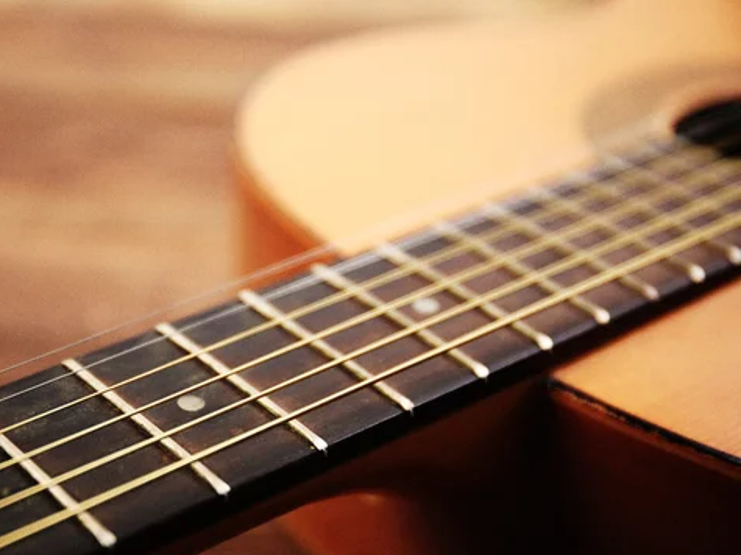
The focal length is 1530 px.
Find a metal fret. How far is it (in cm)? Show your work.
Position in the image: (323, 346)
Edges: (241, 290), (414, 409)
Size in the image = sqrt((414 - 241)^2 + (409 - 290)^2) = 210 px
Actual size ≈ 4.5 cm
Depth = focal length * actual size / size in the image = 1530 * 4.5 / 210 = 32.8 cm
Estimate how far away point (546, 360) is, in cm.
32.0
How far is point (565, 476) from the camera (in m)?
0.329
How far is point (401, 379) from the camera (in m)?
0.307
